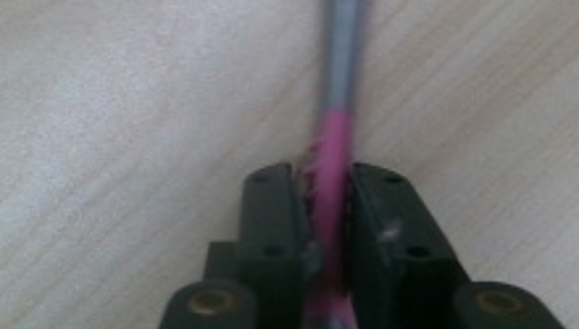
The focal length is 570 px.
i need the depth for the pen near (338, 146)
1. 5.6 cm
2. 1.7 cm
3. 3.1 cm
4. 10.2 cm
4
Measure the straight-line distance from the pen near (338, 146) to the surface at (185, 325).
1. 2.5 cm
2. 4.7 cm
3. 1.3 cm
2
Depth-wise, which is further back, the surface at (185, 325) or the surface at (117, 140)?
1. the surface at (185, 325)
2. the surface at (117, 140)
2
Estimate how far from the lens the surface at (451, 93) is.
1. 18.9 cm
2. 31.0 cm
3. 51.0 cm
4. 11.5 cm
4
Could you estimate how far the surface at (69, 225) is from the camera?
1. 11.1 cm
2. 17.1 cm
1
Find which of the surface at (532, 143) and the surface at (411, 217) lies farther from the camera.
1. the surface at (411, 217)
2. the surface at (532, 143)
2
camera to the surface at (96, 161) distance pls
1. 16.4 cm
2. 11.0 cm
2
